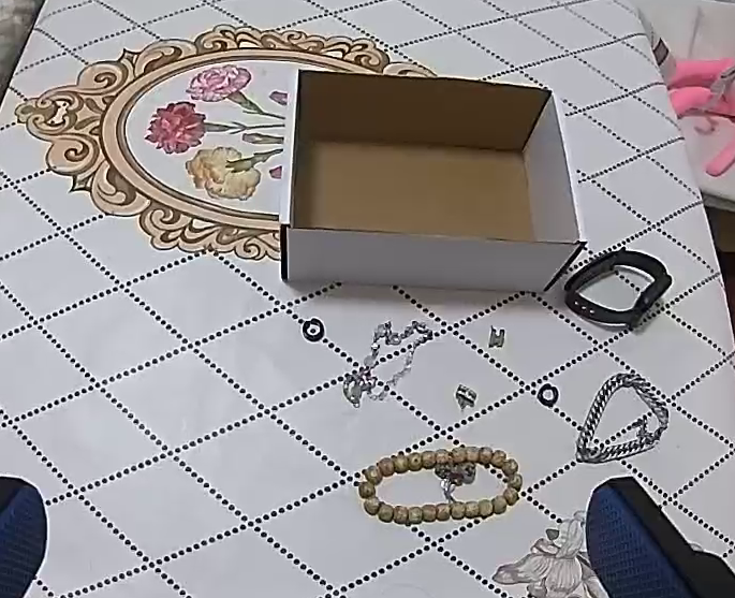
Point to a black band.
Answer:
(619,289)

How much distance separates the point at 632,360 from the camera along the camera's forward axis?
16.94 inches

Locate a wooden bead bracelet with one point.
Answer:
(442, 482)

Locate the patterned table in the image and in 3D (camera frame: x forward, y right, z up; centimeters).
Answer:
(136, 312), at (40.4, -14.7, -0.9)

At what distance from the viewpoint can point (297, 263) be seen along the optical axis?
40.1 centimetres

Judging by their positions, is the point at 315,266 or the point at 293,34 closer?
the point at 315,266

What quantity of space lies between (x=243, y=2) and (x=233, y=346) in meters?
0.313

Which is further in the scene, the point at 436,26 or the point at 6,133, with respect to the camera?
the point at 436,26

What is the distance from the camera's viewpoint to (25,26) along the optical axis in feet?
1.742

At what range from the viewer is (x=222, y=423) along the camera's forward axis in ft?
1.258

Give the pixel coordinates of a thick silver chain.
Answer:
[625,418]

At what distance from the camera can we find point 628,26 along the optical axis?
57.0 centimetres

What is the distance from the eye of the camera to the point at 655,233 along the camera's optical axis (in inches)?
18.65

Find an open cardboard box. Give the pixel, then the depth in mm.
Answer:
[431, 178], 467 mm

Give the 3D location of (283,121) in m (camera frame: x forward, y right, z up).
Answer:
(0.476, -0.061, 0.132)

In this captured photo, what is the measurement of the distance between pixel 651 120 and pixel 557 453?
1.005 ft

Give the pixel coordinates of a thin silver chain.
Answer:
(388, 361)

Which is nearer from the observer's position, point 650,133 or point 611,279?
point 611,279

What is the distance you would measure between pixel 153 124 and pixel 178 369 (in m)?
0.195

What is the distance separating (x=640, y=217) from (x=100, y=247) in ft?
1.305

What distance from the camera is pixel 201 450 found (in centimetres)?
37.5

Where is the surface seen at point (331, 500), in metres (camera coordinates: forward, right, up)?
(0.372, -0.020, -0.118)

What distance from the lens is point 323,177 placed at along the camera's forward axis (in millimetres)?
457
